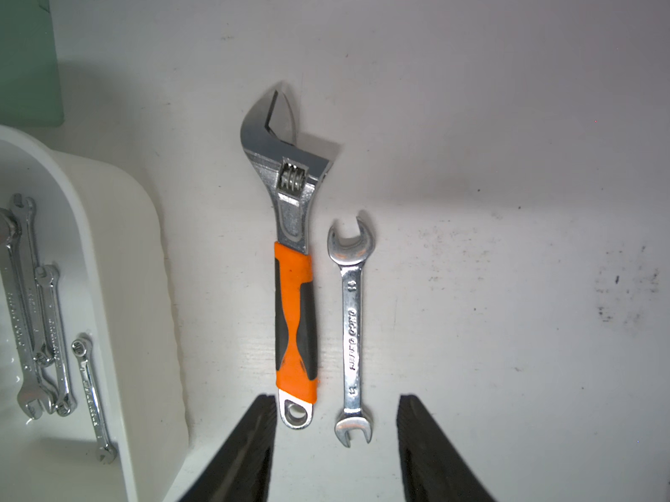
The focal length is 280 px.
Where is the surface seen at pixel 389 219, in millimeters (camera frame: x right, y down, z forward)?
(34, -18, 177)

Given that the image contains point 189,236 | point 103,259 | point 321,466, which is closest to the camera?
point 103,259

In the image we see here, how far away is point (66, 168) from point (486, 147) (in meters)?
0.21

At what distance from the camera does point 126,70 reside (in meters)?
0.17

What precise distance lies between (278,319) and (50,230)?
0.17 meters

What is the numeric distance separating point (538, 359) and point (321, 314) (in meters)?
0.14

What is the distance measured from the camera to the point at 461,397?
193 mm

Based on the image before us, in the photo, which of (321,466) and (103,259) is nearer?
(103,259)

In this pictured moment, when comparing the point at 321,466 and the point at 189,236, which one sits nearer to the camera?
the point at 189,236

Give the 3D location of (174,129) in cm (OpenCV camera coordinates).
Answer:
(-10.2, -7.2, 17.8)

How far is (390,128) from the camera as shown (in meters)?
0.17

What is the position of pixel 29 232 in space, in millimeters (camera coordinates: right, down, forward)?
(-215, -12, 194)

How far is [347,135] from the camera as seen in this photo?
17.2 centimetres

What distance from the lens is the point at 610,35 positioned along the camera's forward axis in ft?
0.51

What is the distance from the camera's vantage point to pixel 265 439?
0.280 ft

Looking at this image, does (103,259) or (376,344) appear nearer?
(103,259)

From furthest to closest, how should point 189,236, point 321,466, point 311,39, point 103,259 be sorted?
point 321,466
point 189,236
point 311,39
point 103,259

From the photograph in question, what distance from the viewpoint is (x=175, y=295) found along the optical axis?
0.20 metres

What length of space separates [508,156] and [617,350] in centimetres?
13.3

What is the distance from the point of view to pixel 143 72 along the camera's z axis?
0.571ft

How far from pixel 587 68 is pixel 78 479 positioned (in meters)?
0.43

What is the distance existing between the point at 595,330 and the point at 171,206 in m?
0.28

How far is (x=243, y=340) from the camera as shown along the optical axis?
0.20 m
